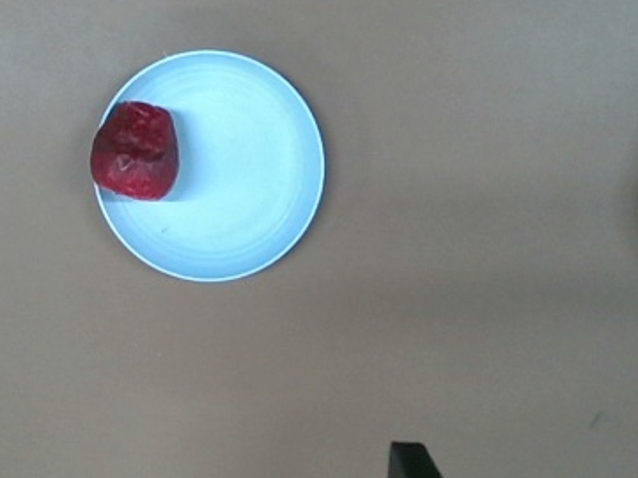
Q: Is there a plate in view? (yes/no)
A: Yes
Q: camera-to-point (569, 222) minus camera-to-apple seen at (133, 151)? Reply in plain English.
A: Depth difference is 11.5 centimeters.
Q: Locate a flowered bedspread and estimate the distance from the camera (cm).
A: There isn't a flowered bedspread in this view.
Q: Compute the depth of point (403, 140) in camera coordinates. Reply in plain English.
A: I'd say 61.4 centimeters.
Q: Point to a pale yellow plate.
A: I don't see the pale yellow plate anywhere in the frame.
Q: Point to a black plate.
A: I don't see any black plate in this image.
